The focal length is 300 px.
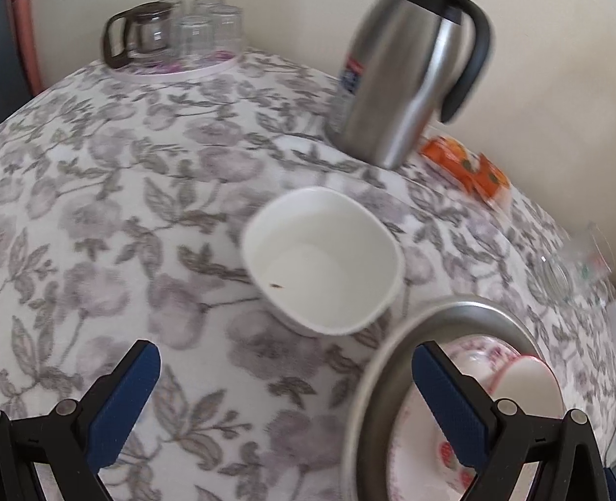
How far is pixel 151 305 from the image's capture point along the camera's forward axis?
215mm

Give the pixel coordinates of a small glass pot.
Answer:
(152,36)

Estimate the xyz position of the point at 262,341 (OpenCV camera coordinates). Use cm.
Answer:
(-3.4, 7.1, 22.5)

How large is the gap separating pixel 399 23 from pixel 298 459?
1.295 feet

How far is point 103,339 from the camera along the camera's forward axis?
0.620ft

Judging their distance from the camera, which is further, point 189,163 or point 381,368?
point 189,163

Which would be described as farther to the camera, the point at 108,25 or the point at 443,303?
the point at 108,25

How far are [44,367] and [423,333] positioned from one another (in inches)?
11.78

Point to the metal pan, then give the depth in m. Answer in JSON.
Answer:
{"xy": [365, 392], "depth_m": 0.163}

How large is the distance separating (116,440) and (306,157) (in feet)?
1.081

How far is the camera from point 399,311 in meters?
0.268

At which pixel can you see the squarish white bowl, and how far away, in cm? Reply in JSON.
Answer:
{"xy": [324, 258], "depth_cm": 27.5}

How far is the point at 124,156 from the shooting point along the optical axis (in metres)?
0.283

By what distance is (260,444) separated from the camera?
0.183 metres

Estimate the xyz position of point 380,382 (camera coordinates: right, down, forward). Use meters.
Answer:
(0.046, 0.082, 0.173)

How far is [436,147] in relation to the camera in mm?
370

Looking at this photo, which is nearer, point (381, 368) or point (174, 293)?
point (381, 368)

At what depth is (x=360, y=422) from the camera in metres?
0.153

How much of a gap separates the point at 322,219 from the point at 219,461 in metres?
0.209

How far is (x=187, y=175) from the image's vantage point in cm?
28.2
